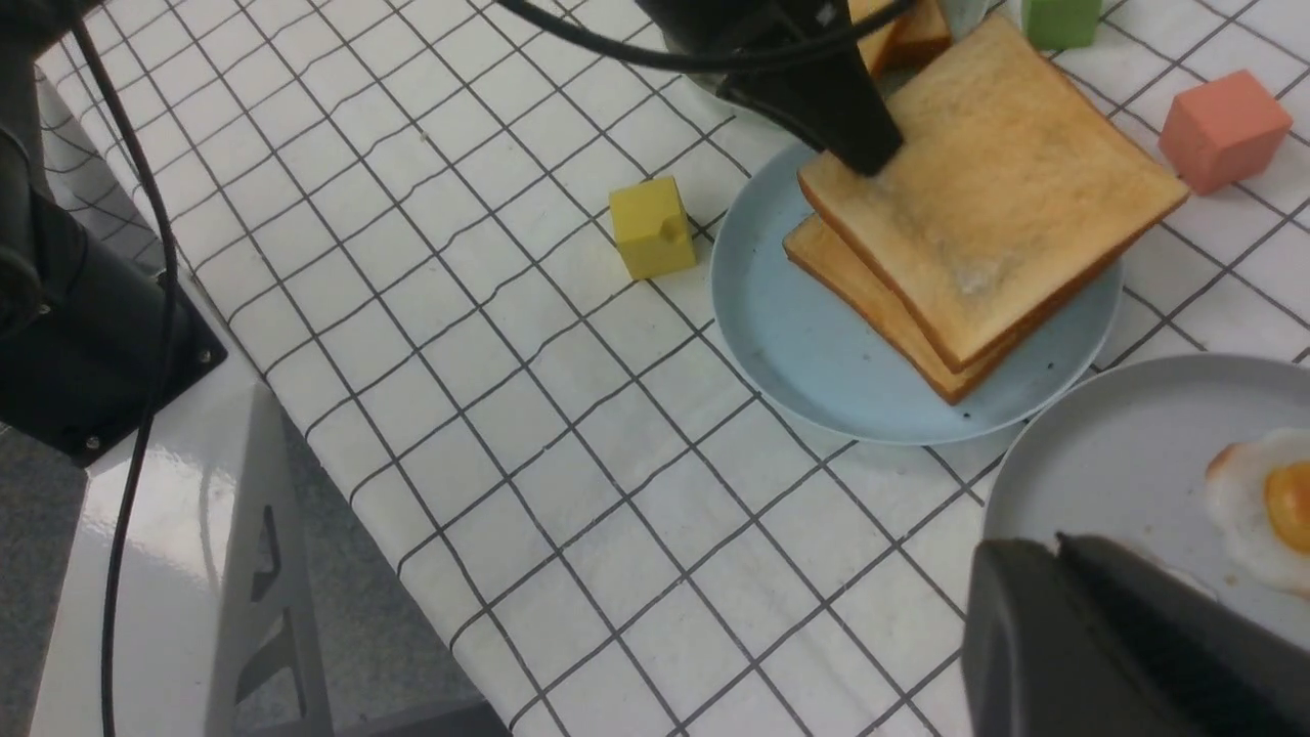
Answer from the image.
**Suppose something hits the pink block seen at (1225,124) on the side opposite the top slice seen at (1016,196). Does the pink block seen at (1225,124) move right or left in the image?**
left

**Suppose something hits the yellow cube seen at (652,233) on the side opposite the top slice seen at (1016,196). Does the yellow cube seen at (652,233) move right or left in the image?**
right

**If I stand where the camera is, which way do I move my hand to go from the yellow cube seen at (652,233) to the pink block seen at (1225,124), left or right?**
right

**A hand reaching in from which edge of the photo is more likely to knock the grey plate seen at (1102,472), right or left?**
right

